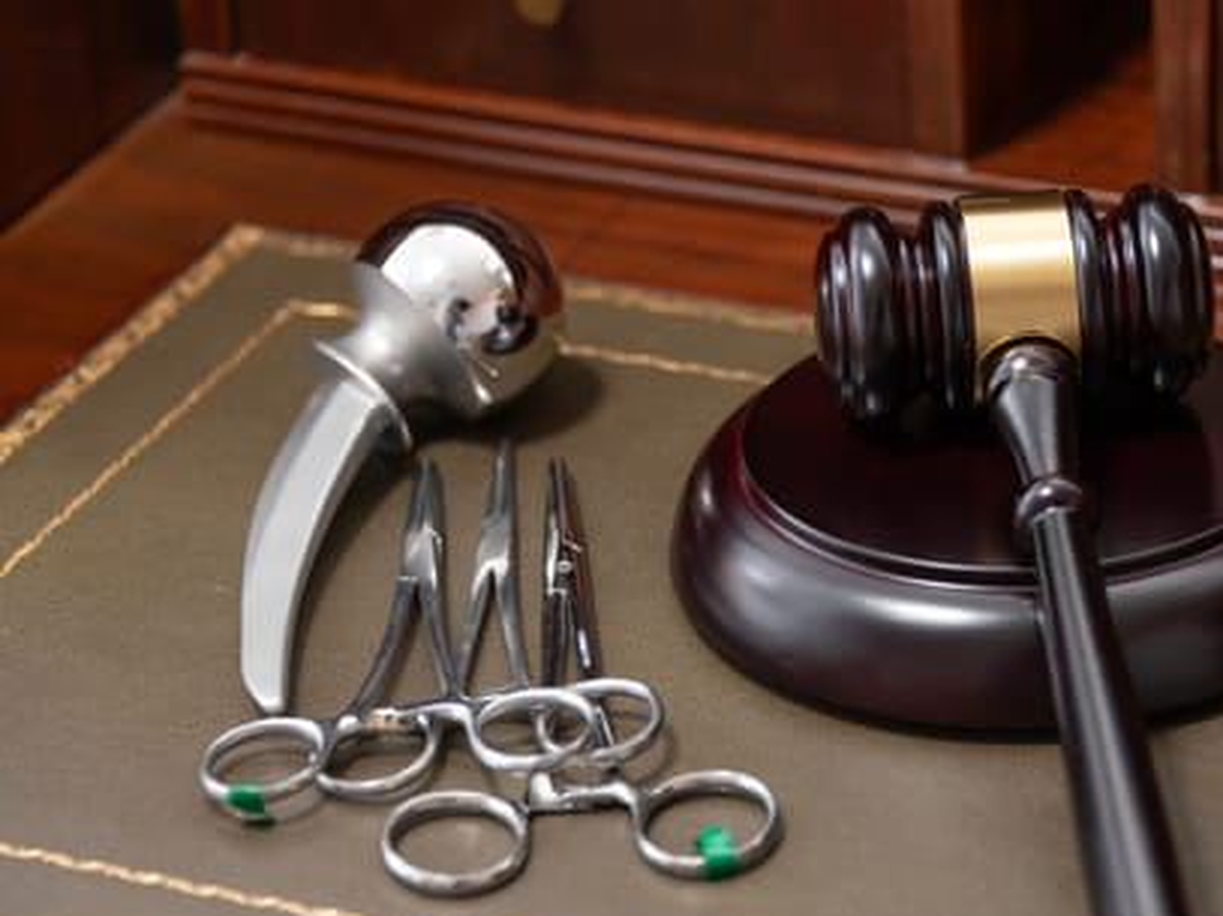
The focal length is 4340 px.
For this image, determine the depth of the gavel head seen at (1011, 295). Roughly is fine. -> About 95 cm
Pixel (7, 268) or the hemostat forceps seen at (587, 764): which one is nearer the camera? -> The hemostat forceps seen at (587, 764)
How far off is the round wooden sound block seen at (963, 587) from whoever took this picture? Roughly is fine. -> About 94 cm
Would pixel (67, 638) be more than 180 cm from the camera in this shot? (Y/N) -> N
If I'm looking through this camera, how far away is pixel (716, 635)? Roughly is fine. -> About 97 cm
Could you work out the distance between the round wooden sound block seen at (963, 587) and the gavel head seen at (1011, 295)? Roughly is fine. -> About 7 cm
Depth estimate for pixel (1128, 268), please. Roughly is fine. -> About 95 cm
